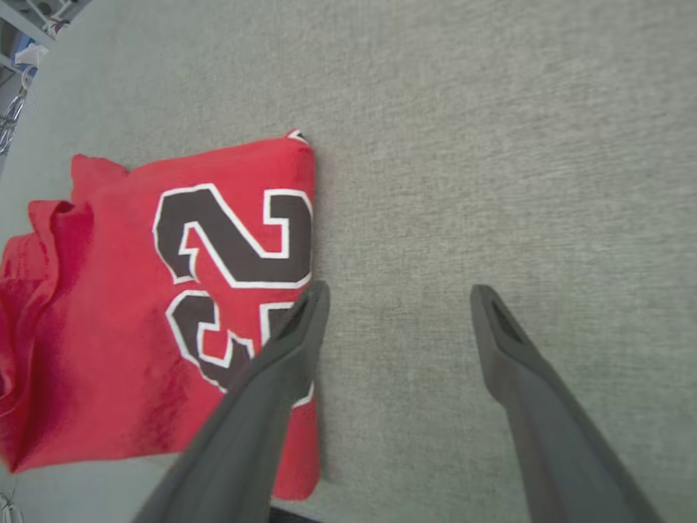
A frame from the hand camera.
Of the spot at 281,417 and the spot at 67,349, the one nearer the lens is the spot at 281,417.
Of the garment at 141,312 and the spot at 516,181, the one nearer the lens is the spot at 516,181.
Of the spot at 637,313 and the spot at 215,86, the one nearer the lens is the spot at 637,313.
